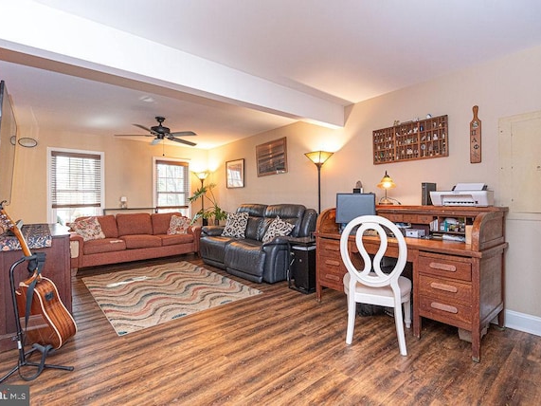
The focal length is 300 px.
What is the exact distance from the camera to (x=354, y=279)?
236 centimetres

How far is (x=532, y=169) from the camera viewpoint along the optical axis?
8.52 feet

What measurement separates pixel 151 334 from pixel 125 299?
105 centimetres

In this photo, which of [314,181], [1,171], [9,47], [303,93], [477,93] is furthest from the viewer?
[314,181]

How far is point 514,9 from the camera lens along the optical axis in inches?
80.4

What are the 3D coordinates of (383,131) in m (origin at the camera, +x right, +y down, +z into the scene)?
(1.37, -0.87, 3.62)

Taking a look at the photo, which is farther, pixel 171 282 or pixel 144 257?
pixel 144 257

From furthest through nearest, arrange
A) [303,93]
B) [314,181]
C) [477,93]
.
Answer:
[314,181], [303,93], [477,93]

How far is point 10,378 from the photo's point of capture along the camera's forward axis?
192 centimetres

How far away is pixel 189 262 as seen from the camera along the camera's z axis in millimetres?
5238

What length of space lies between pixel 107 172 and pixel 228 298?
4.09 m

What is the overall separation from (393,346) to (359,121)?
2.71 meters

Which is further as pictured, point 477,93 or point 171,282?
point 171,282

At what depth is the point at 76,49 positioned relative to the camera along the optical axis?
205 cm

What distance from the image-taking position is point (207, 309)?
10.1 feet

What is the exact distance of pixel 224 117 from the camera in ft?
14.9

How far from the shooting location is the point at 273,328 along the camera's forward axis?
2.63 m

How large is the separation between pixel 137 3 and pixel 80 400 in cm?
246

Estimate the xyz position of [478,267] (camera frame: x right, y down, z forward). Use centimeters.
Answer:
(149, 46, 214)

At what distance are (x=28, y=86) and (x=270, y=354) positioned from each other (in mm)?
3763

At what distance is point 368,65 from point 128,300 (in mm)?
3546

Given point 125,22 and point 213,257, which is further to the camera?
point 213,257

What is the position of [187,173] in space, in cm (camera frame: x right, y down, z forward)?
(-196, -70, 696)
